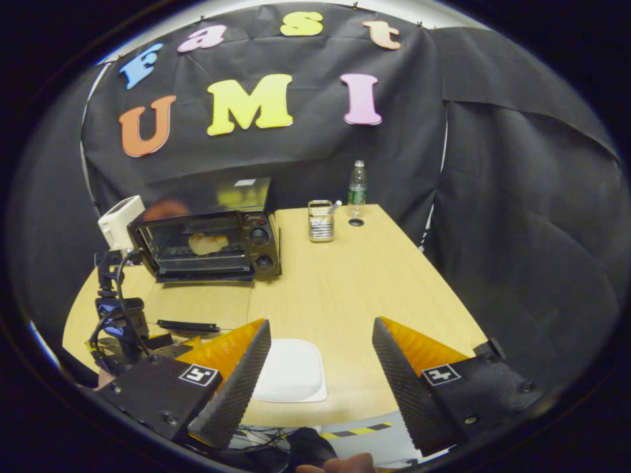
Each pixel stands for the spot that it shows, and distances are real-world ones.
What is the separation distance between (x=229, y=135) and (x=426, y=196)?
1016 mm

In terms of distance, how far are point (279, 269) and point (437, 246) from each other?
926 mm

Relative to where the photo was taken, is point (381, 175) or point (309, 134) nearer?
point (309, 134)

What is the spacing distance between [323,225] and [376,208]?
309 millimetres

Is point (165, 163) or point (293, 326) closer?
point (293, 326)

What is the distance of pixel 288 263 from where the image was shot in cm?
53.3

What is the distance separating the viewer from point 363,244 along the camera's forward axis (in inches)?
23.40

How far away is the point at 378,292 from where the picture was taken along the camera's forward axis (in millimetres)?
434

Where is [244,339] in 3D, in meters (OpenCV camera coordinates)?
(-0.044, 0.072, 0.111)

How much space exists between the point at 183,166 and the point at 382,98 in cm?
92.8

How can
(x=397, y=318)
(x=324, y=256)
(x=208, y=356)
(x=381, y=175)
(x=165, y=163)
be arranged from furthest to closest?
(x=381, y=175) > (x=165, y=163) > (x=324, y=256) > (x=397, y=318) > (x=208, y=356)

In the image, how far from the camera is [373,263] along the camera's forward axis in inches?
20.51

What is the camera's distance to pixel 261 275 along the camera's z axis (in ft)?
1.615

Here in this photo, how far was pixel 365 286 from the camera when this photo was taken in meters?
0.451

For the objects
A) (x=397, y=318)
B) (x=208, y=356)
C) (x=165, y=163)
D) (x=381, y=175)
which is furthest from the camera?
(x=381, y=175)

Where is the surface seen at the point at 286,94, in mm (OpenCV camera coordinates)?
(-122, -672, 677)

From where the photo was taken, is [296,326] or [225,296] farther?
[225,296]

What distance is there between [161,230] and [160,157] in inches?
19.00

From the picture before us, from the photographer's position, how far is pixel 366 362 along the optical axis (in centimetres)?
28.9

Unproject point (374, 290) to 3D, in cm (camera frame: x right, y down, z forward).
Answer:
(13.1, 13.6, 43.8)

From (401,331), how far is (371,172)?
0.903 m

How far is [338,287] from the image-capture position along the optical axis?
1.492ft

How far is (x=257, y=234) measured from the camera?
41.1cm
